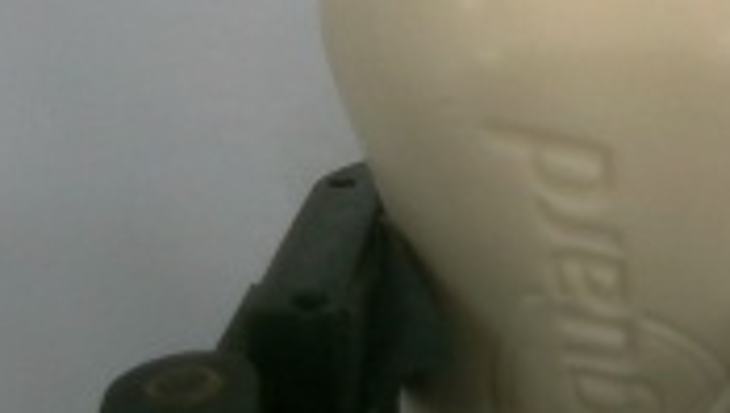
* **sensor-to-spot at (511, 319) distance:** 3.2 inches
* **Euclidean the spot at (556, 323)–the spot at (536, 56):** 1.0 inches
* **depth of the spot at (89, 394):** 6.7 inches
